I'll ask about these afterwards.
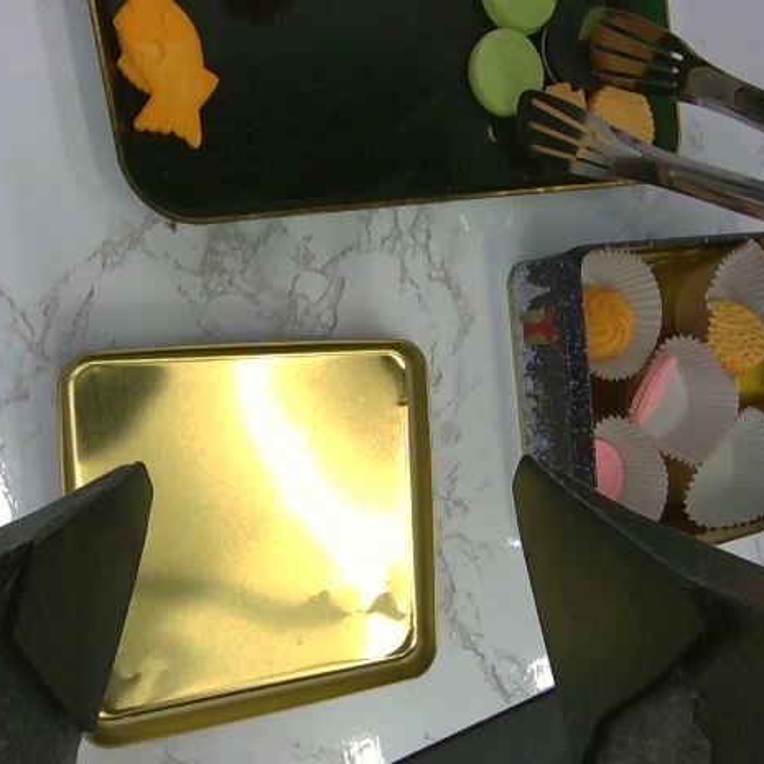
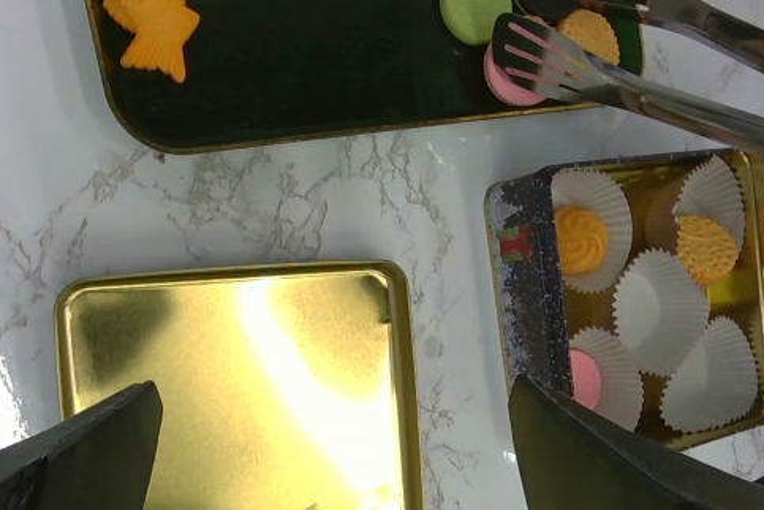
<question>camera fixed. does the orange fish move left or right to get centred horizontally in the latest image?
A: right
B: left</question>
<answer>A</answer>
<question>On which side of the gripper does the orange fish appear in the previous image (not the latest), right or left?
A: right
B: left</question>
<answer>B</answer>
